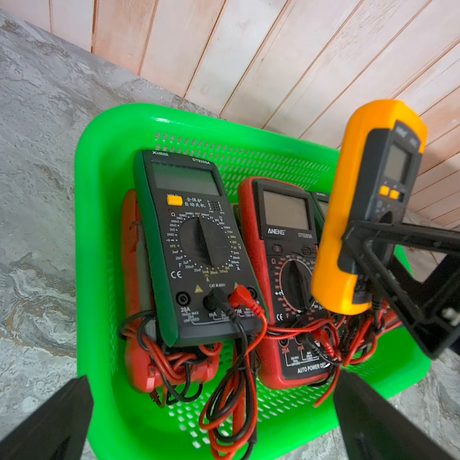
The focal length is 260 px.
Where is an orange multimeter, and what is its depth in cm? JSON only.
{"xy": [383, 144], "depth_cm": 16.1}
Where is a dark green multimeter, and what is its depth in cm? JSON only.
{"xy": [197, 254], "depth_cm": 19.5}
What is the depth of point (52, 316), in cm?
22.5
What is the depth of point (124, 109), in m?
0.215
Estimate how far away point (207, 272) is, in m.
0.189
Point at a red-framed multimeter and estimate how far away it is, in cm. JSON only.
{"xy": [275, 207], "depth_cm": 26.3}
